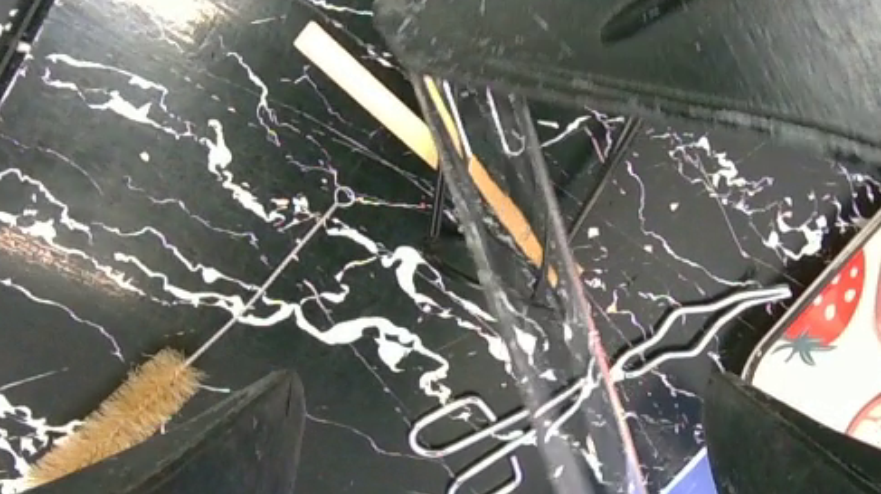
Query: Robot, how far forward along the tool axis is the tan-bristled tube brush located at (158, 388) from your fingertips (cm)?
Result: 9.5
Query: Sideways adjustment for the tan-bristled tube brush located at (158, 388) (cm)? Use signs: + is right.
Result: -15.9
